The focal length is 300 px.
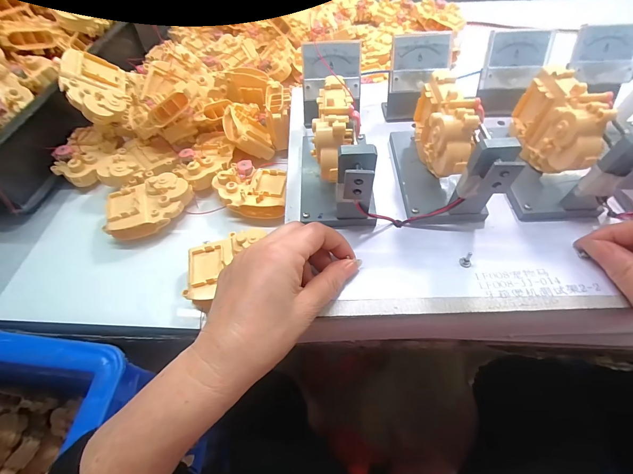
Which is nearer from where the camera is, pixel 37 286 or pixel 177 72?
pixel 37 286

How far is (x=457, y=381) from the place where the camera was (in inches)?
30.53

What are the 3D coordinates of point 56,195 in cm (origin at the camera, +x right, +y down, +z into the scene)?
(-34.8, -5.5, 39.7)

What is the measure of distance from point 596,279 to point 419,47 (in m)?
0.276

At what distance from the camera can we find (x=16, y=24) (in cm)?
40.9

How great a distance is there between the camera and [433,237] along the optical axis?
0.846 feet

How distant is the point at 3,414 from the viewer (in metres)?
0.496

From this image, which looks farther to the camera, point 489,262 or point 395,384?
point 395,384

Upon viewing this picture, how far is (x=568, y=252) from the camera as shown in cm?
24.9

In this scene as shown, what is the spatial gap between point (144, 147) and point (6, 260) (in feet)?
1.130

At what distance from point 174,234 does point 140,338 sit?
0.397ft

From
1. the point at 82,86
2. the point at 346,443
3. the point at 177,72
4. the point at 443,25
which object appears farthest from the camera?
the point at 346,443

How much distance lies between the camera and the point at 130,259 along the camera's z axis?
13.63 inches

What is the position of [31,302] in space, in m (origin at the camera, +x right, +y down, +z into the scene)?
(-0.314, 0.072, 0.327)

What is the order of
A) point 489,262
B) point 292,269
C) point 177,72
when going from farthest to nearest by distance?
1. point 177,72
2. point 489,262
3. point 292,269

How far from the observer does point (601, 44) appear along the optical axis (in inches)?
12.37

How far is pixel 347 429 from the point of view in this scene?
825mm

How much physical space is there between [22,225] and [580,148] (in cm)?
58.2

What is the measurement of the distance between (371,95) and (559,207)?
24.7 centimetres

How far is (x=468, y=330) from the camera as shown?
0.920 feet

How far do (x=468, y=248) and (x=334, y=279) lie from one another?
122 millimetres

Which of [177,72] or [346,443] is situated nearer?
[177,72]

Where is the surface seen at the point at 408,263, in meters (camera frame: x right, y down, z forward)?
(0.077, 0.022, 0.249)
